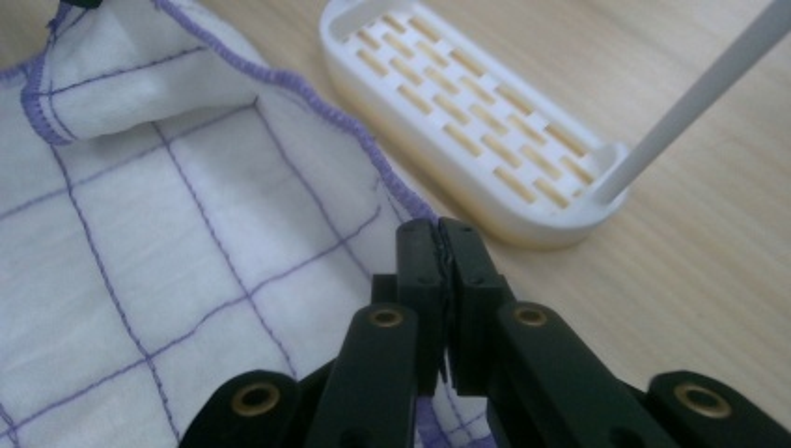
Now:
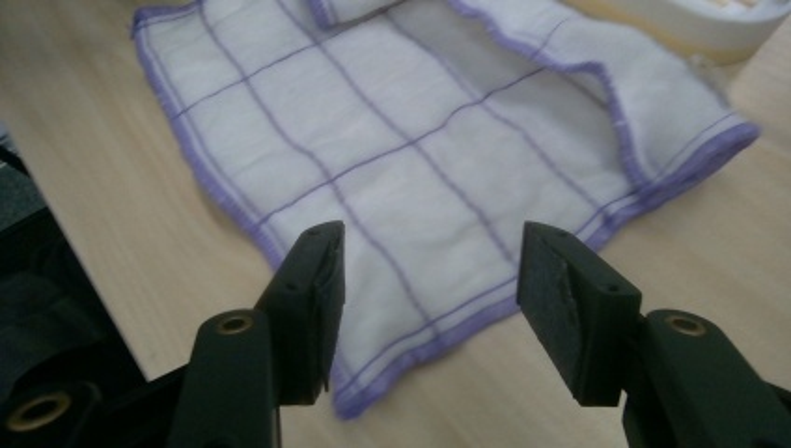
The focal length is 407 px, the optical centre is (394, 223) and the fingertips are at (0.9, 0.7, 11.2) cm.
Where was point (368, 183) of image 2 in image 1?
[68, 430]
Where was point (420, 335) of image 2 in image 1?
out of view
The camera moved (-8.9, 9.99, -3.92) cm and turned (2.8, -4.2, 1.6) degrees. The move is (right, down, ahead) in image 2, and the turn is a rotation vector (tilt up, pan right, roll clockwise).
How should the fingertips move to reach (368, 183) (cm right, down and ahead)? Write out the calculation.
In image 1: (68, 430)
Lens distortion: small
Without the rotation = (68, 430) rotated by (-2.8, 4.2, -1.6) degrees = (113, 452)
Parallax in y = 452 - 183 = 269 px
Pixels from centre = 452 - 223 = 229 px
Depth = (focal length × move down - pixels from centre × move ahead) / parallax = (407 × 9.99 - 229 × (-3.92)) / 269 = (4065.93 - (-897.68)) / 269 = 4963.61 / 269 = 18.5 cm
Right of the camera = (x - centre x) × depth / focal length = (368 - 394) × 18.5 / 407 = -1.2 cm
Down from the camera = (y - centre y) × depth / focal length = (183 - 223) × 18.5 / 407 = -1.8 cm
From the fingertips = (right, down, depth) - fingertips = (-1.2, -1.8, 18.5) - (0.9, 0.7, 11.2) = (-2.1, -2.5, 7.3) cm
Is that point where the fingertips would close? no
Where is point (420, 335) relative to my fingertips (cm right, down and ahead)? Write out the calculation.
In image 1: out of view, so can't triangulate
Depth ≈ 15.4 cm
Right of the camera = (x - centre x) × depth / focal length = (420 - 394) × 15.4 / 407 = 1.0 cm
Down from the camera = (y - centre y) × depth / focal length = (335 - 223) × 15.4 / 407 = 4.2 cm
From the fingertips = (right, down, depth) - fingertips = (1.0, 4.2, 15.4) - (0.9, 0.7, 11.2) = (0.1, 3.5, 4.2) cm
Is that point where the fingertips would close? no
